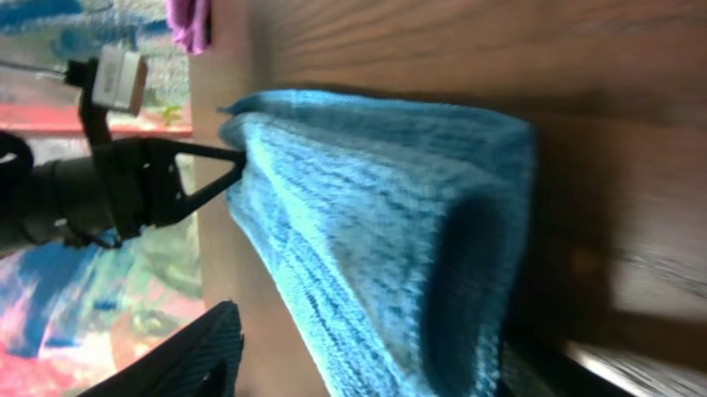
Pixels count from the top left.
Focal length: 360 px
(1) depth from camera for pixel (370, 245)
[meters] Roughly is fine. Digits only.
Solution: 0.10
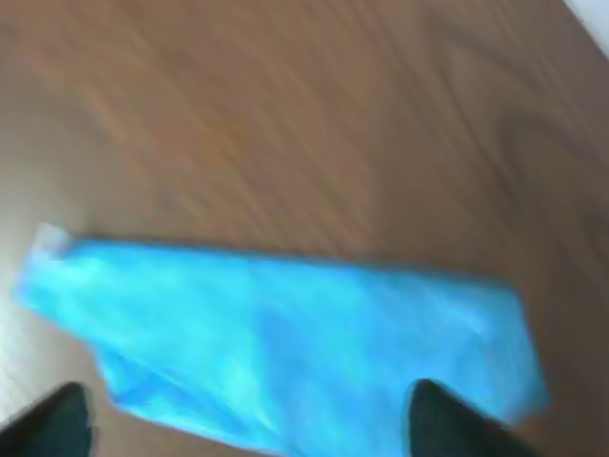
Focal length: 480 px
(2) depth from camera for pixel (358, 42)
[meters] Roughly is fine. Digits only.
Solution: 0.37
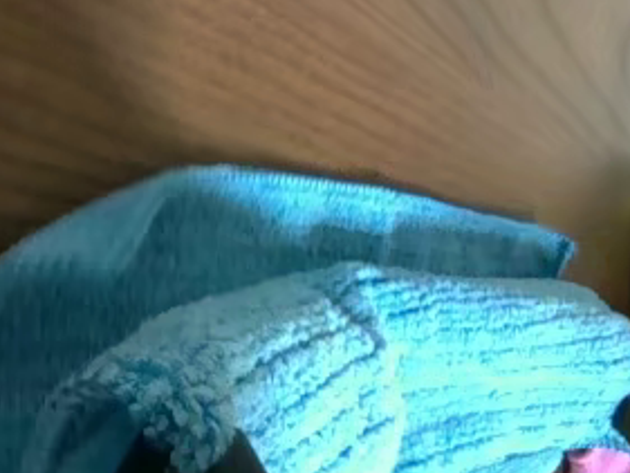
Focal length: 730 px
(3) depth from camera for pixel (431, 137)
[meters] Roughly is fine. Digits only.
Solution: 0.27
